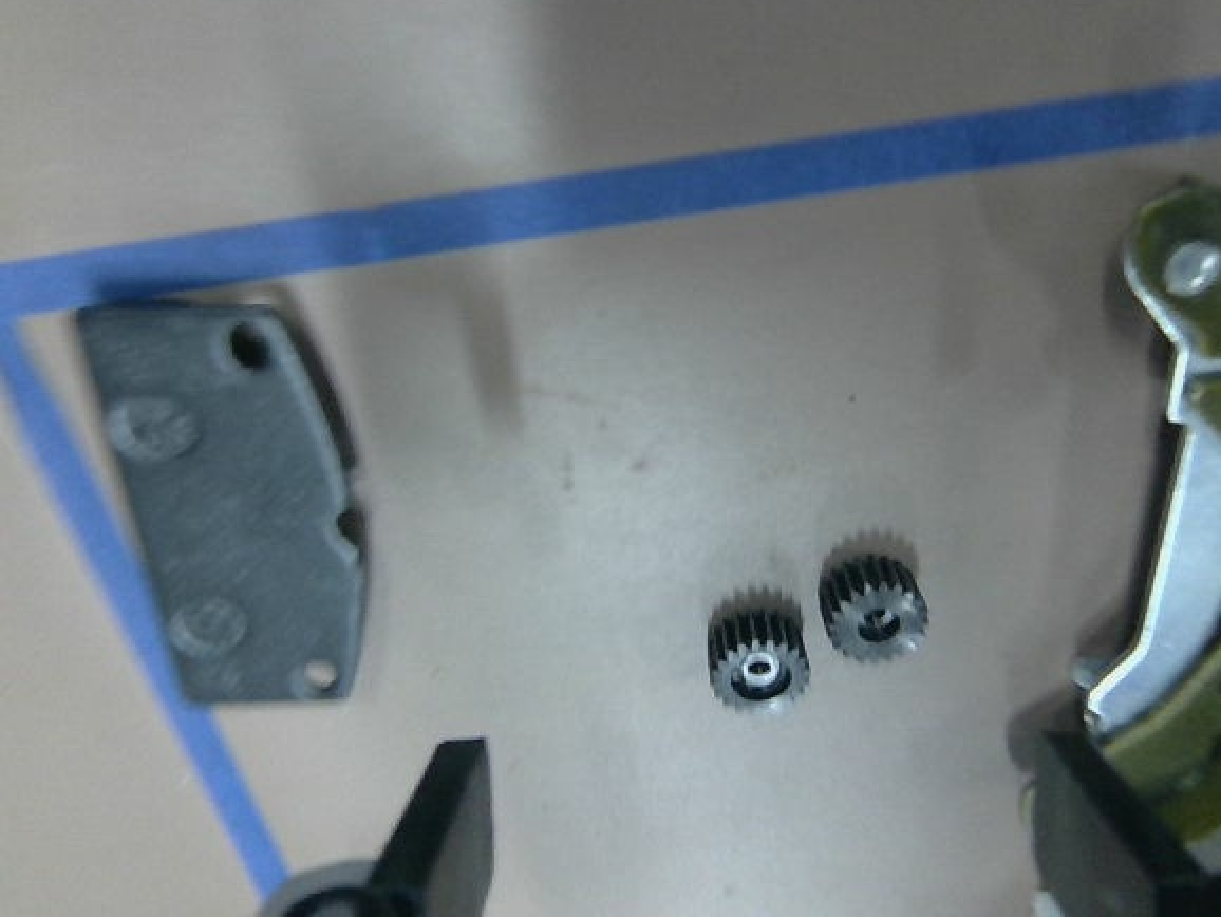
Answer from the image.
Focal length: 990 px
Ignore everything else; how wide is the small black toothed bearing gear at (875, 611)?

2.0 centimetres.

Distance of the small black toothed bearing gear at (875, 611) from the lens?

20.9 centimetres.

